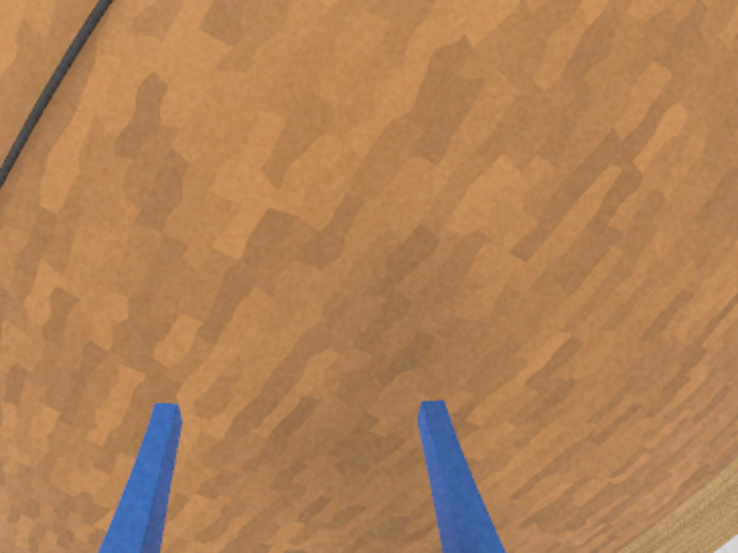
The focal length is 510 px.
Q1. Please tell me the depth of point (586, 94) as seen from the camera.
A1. I'd say 18.2 cm.

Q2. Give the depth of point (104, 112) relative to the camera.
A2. Roughly 16.3 cm from the viewpoint.

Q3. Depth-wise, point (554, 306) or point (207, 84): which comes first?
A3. point (207, 84)

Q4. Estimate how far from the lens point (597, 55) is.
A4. About 17.4 cm from the camera.

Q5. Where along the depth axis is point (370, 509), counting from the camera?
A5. It's roughly 31.0 cm from the lens.

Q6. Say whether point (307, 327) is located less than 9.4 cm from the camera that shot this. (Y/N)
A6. N.

